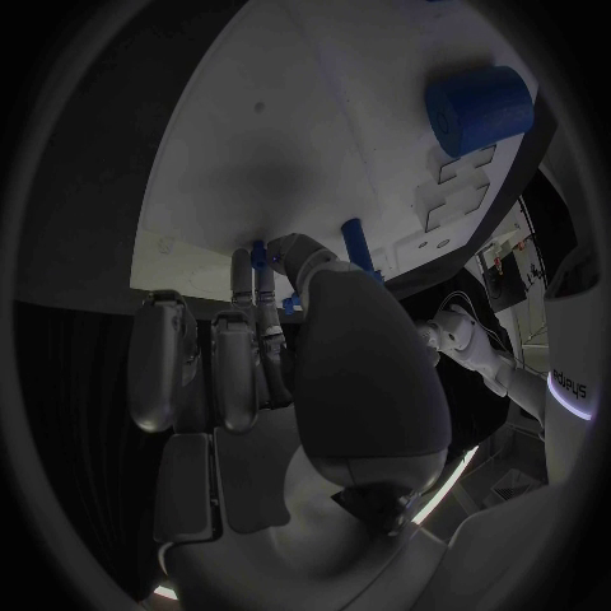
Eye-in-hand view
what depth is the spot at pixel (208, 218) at 86 mm
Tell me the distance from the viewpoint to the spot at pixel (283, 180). 79 mm
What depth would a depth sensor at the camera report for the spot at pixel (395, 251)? 210 mm
